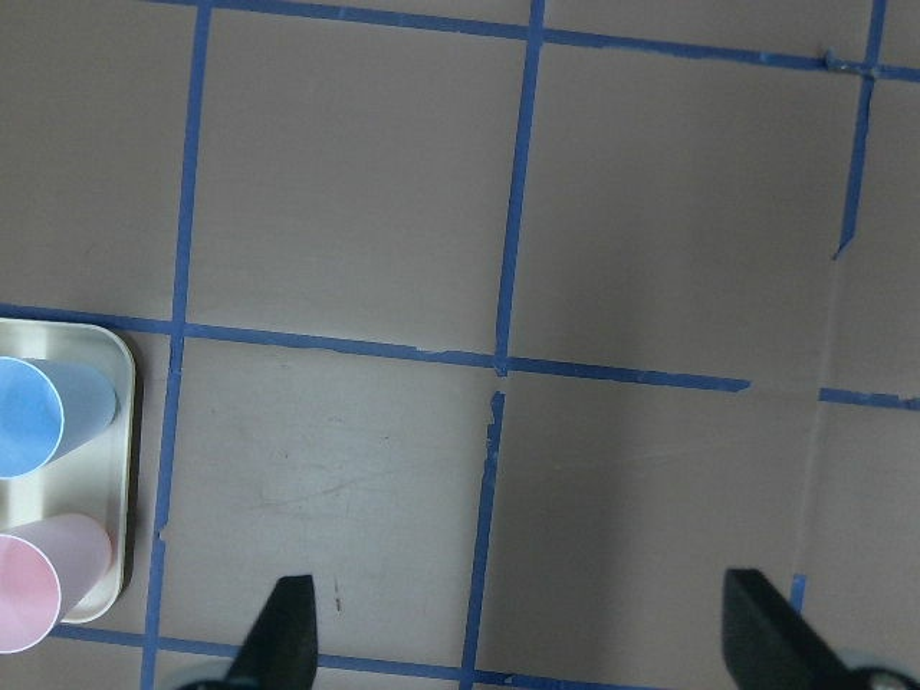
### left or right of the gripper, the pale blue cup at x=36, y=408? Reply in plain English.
Left, I think.

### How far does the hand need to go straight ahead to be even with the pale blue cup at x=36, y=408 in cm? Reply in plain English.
I'd say 31.1 cm.

